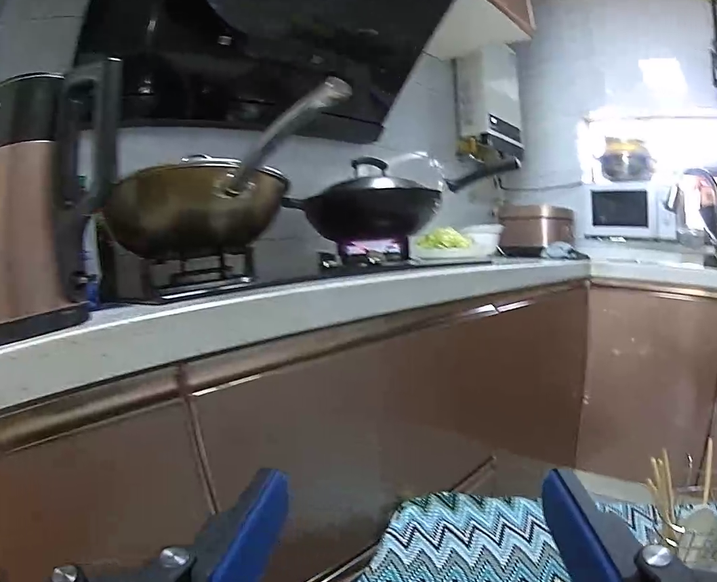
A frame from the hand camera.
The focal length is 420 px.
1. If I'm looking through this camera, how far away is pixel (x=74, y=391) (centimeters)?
28.8 cm.
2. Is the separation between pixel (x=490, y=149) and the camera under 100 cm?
No.
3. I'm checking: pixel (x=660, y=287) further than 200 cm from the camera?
No.
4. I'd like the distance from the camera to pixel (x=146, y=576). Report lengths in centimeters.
6.6 cm.
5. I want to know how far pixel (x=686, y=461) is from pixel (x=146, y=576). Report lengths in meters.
1.415 m.
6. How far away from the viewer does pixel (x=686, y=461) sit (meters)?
0.902 m.
